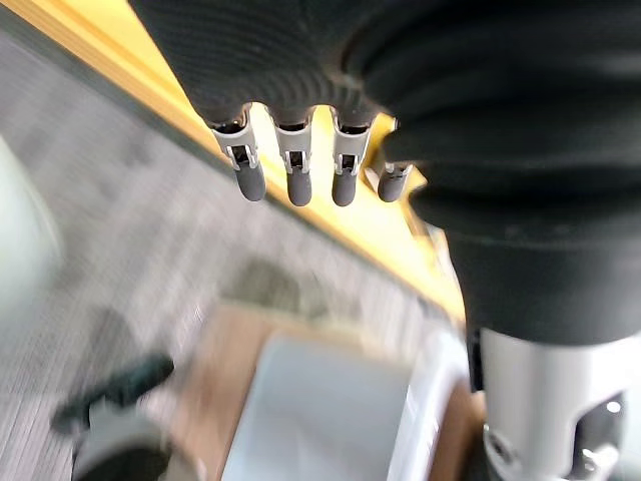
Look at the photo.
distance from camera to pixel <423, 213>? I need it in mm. 70 mm.
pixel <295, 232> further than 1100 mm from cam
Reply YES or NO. NO.
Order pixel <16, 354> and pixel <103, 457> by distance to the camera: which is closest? Pixel <103, 457>.
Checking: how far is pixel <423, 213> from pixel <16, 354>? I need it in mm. 611 mm.
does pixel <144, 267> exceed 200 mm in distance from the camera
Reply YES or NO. YES.
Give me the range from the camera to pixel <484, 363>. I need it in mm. 69 mm.
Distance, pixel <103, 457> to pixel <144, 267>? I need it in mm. 334 mm.
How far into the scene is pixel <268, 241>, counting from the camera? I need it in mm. 742 mm.
